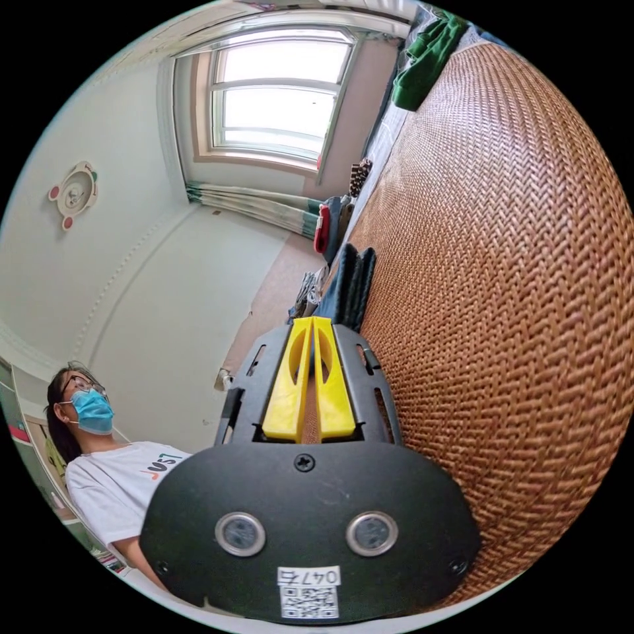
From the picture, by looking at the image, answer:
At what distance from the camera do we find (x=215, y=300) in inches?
71.91

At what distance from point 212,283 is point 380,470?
2.278 meters

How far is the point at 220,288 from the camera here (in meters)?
1.883

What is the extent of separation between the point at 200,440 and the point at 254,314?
136.4 centimetres

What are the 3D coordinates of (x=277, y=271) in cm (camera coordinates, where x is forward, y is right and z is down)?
(208.7, -49.3, -59.1)

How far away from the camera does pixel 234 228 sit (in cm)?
223.6

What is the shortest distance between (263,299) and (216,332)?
59.9 centimetres

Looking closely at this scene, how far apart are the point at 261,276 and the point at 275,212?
87.4cm

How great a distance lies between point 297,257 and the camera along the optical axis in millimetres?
2220

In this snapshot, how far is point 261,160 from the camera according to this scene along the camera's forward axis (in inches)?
66.48

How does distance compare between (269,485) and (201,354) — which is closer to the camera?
(269,485)

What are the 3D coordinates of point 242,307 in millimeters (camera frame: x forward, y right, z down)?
(1851, -818, -159)

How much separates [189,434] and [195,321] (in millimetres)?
1125

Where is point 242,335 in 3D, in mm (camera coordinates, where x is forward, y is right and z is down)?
(1741, -762, 130)

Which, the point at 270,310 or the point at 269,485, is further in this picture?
the point at 270,310

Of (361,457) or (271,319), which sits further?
(271,319)

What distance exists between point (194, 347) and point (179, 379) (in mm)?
362

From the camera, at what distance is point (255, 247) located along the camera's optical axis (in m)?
2.164

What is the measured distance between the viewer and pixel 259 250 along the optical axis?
2158mm

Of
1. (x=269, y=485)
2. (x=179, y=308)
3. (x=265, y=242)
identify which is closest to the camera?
(x=269, y=485)

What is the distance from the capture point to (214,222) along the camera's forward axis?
2230 mm

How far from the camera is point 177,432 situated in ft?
4.180

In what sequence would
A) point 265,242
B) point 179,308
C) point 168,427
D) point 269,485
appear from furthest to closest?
point 265,242, point 179,308, point 168,427, point 269,485
